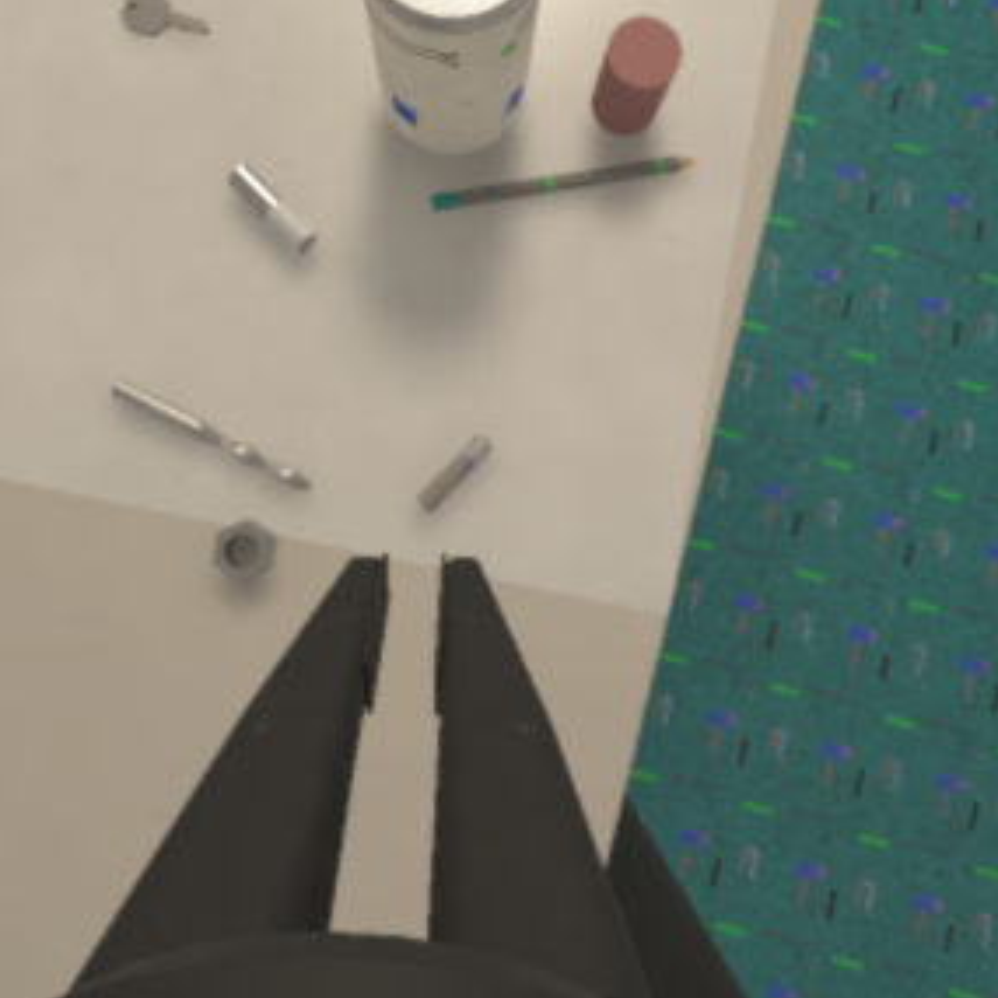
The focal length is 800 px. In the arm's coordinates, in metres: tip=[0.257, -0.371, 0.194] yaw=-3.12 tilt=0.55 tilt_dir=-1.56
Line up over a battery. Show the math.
Battery: pixel (456, 470)
Where the gripper would land: (443, 540)
Offset right in the image ~ 0.006 m
Offset up in the image ~ 0.034 m
Image right, in the arm's axes = (cos(yaw), sin(yaw)) = (cos(-3.12), sin(-3.12)) = (-1.000, -0.022)
Image up, in the arm's axes = (-sin(yaw), cos(yaw)) = (0.022, -1.000)
Move = offset right * image right + offset up * image up = 0.006 * (-1.000, -0.022) + 0.034 * (0.022, -1.000) = (-0.005, -0.034) m
Target = tip + move = (0.257, -0.371) + (-0.005, -0.034) = (0.252, -0.405) m
Length of the move = sqrt((-0.005)**2 + (-0.034)**2) = 0.034 m
Lined up to begin with (within 0.02 m)? 0.034 >= 0.02, so no
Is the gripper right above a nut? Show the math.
Nut: pixel (229, 551)
Where the gripper would land: (443, 540)
Offset right in the image ~ -0.102 m
Offset up in the image ~ -0.006 m
Image right, in the arm's axes = (cos(yaw), sin(yaw)) = (cos(-3.12), sin(-3.12)) = (-1.000, -0.022)
Image up, in the arm's axes = (-sin(yaw), cos(yaw)) = (0.022, -1.000)
Move = offset right * image right + offset up * image up = -0.102 * (-1.000, -0.022) + (-0.006) * (0.022, -1.000) = (0.102, 0.008) m
Target = tip + move = (0.257, -0.371) + (0.102, 0.008) = (0.359, -0.363) m
Length of the move = sqrt(0.102**2 + 0.008**2) = 0.102 m
Lined up (within 0.02 m)? 0.102 >= 0.02, so no
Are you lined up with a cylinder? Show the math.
Cylinder: pixel (635, 75)
Where the gripper would land: (443, 540)
Offset right in the image ~ 0.086 m
Offset up in the image ~ 0.214 m
Image right, in the arm's axes = (cos(yaw), sin(yaw)) = (cos(-3.12), sin(-3.12)) = (-1.000, -0.022)
Image up, in the arm's axes = (-sin(yaw), cos(yaw)) = (0.022, -1.000)
Move = offset right * image right + offset up * image up = 0.086 * (-1.000, -0.022) + 0.214 * (0.022, -1.000) = (-0.081, -0.216) m
Target = tip + move = (0.257, -0.371) + (-0.081, -0.216) = (0.176, -0.587) m
Length of the move = sqrt((-0.081)**2 + (-0.216)**2) = 0.231 m
Lined up (within 0.02 m)? 0.231 >= 0.02, so no
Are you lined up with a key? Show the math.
Key: pixel (155, 15)
Where the gripper would land: (443, 540)
Offset right in the image ~ -0.152 m
Offset up in the image ~ 0.266 m
Image right, in the arm's axes = (cos(yaw), sin(yaw)) = (cos(-3.12), sin(-3.12)) = (-1.000, -0.022)
Image up, in the arm's axes = (-sin(yaw), cos(yaw)) = (0.022, -1.000)
Move = offset right * image right + offset up * image up = -0.152 * (-1.000, -0.022) + 0.266 * (0.022, -1.000) = (0.158, -0.263) m
Target = tip + move = (0.257, -0.371) + (0.158, -0.263) = (0.415, -0.634) m
Length of the move = sqrt(0.158**2 + (-0.263)**2) = 0.307 m
Lined up (within 0.02 m)? 0.307 >= 0.02, so no
